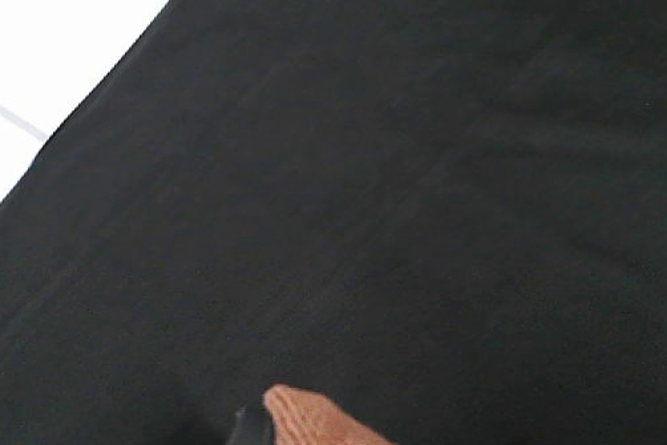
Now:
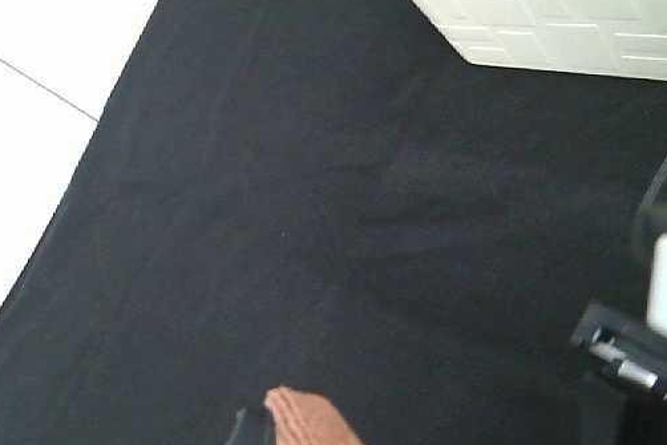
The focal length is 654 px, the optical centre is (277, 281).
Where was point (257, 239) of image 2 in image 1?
[367, 101]
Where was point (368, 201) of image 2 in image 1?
[501, 87]
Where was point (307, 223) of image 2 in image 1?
[427, 96]
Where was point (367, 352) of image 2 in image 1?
[460, 236]
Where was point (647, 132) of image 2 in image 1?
out of view
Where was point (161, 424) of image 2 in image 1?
[225, 259]
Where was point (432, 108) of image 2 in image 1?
[598, 4]
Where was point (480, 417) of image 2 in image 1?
[563, 321]
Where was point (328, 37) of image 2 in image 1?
out of view
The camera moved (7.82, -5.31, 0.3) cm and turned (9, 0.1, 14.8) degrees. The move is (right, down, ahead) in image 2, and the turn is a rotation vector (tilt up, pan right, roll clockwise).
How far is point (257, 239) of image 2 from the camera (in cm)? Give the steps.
Match in image 1: (367, 101)
Lens distortion: small
Without the rotation = (367, 101) rotated by (-9, -0.1, -14.8) degrees = (329, 191)
Parallax in x = 329 - 257 = 72 px
Pixels from centre = 329 - 277 = 52 px
Depth = (focal length * move right - pixels from centre * move ahead) / parallax = (654 * 7.82 - 52 * 0.3) / 72 = (5114.28 - 15.6) / 72 = 5098.68 / 72 = 70.8 cm
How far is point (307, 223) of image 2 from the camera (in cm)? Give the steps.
Match in image 1: (427, 96)
Lens distortion: small
Without the rotation = (427, 96) rotated by (-9, -0.1, -14.8) degrees = (383, 172)
Parallax in x = 383 - 307 = 76 px
Pixels from centre = 383 - 277 = 106 px
Depth = (focal length * move right - pixels from centre * move ahead) / parallax = (654 * 7.82 - 106 * 0.3) / 76 = (5114.28 - 31.8) / 76 = 5082.48 / 76 = 66.9 cm
